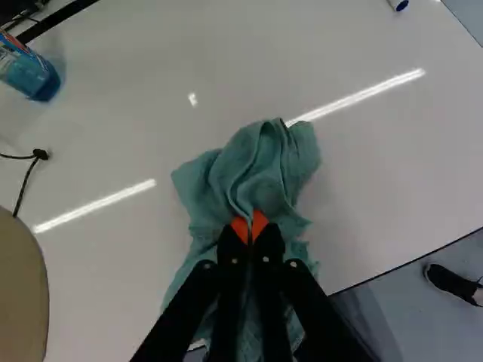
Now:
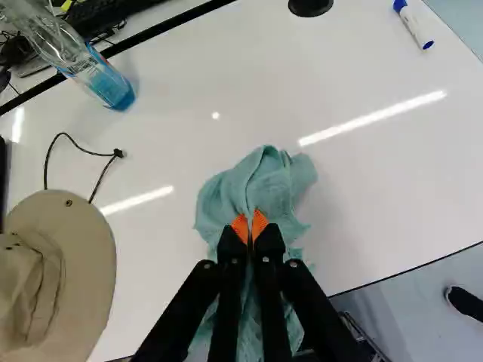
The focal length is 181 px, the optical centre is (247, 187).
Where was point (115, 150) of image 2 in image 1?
[36, 151]
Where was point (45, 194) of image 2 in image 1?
out of view
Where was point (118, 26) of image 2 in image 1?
[42, 1]
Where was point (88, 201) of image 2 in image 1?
[13, 215]
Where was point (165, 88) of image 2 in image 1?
[95, 70]
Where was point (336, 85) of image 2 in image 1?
[298, 58]
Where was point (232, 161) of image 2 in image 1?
[177, 156]
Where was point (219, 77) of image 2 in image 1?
[159, 52]
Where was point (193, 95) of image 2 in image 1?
[128, 76]
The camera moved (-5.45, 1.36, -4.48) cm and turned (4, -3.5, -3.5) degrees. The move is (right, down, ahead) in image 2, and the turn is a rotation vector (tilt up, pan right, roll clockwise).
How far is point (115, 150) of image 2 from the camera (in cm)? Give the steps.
Same point in image 1: (36, 151)
Lens distortion: too large to triangulate
Estimated depth ≈ 32.3 cm
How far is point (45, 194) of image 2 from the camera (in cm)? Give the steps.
Same point in image 1: out of view, so can't triangulate
Estimated depth ≈ 34.2 cm
